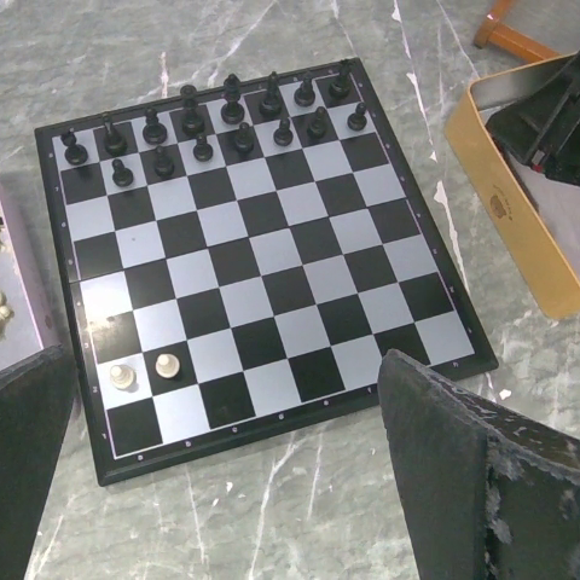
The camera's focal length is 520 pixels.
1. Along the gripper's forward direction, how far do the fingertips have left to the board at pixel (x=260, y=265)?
~17.8 cm
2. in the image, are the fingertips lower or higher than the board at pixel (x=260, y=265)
lower
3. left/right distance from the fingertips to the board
1.5 cm to the right
